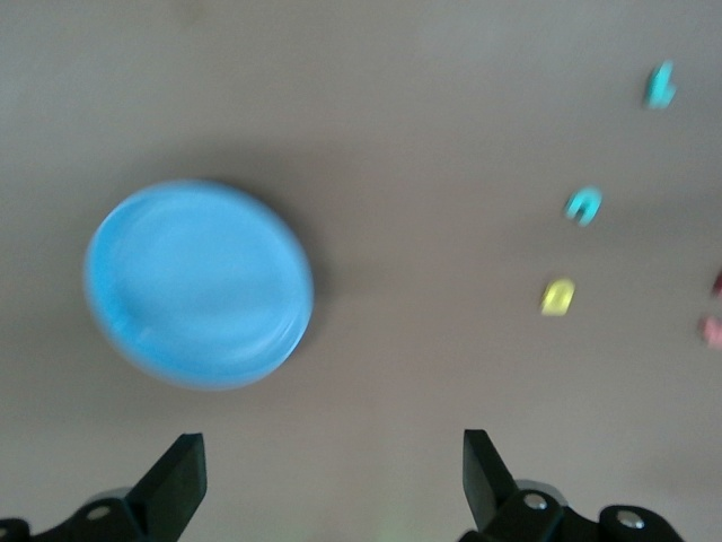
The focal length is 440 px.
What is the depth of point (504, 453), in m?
0.505
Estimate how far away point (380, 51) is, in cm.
33.4
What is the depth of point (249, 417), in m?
0.484
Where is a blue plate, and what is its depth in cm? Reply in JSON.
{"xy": [199, 282], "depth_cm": 41.0}
